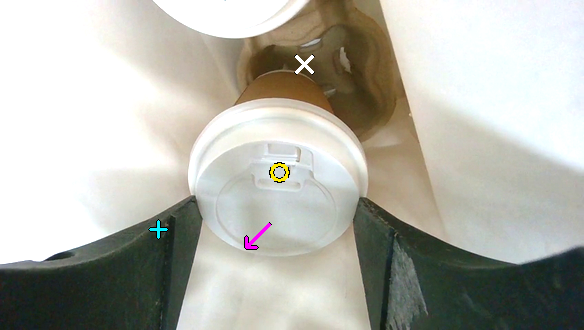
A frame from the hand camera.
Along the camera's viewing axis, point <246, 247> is 16 cm out.
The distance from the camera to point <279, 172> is 13 cm.
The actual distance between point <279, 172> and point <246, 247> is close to 5 cm.
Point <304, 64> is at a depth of 21 cm.
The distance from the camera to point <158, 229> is 10 cm.
